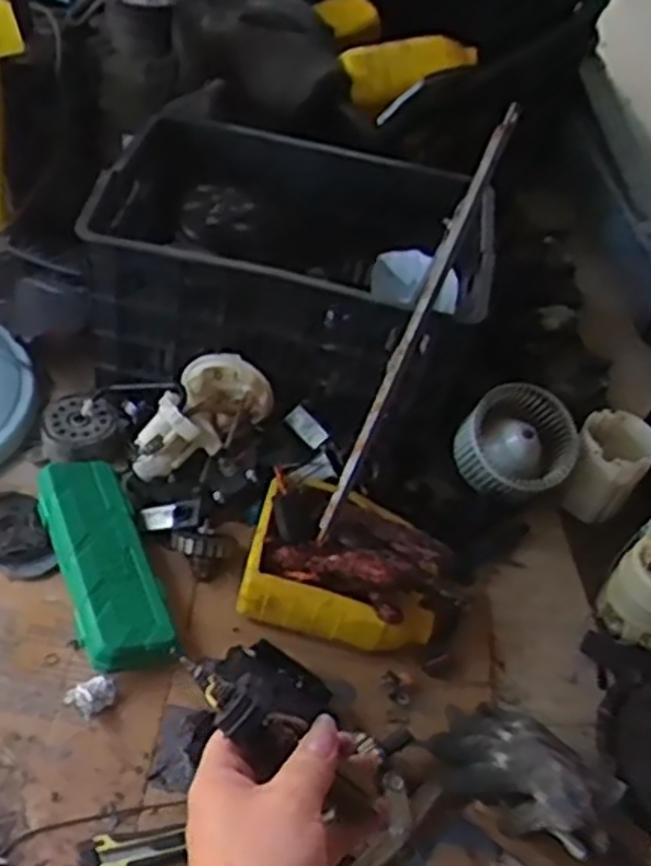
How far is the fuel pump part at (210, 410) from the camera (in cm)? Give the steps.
Edge pixels: (131, 469), (262, 374)
Physical size ≈ 20.7 cm
Apparent size = √((262 − 131)² + (469 − 374)²) = 162 px
Focal length ≈ 850 px
Depth = focal length × physical size / apparent size = 850 × 20.7 / 162 = 108.6 cm
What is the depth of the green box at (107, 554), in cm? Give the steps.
Edge pixels: (75, 462), (136, 668)
Physical size ≈ 25.0 cm
Apparent size = √((136 − 75)² + (668 − 462)²) = 215 px
Depth = focal length × physical size / apparent size = 850 × 25.0 / 215 = 98.8 cm
